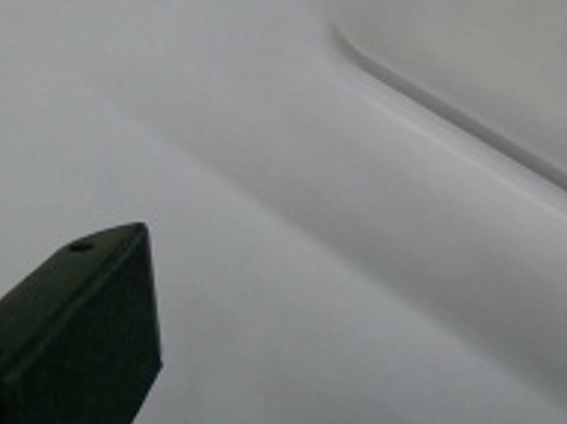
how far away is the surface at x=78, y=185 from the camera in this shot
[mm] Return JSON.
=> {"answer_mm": 160}
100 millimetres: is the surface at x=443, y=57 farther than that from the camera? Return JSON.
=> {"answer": true}
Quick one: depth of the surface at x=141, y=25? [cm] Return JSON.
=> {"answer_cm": 19.3}
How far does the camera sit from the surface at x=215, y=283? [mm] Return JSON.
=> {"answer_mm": 148}
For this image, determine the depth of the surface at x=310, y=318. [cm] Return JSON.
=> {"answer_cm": 14.4}
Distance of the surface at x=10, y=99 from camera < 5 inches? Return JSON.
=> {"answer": false}
